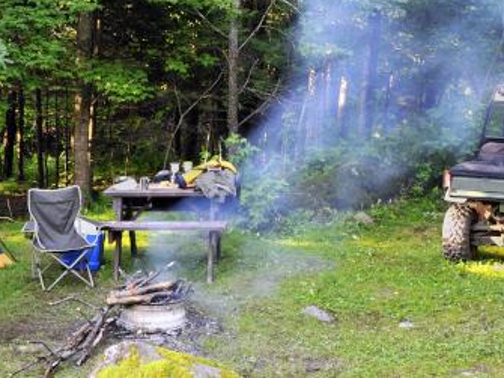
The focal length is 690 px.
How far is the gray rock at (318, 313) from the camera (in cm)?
598.0
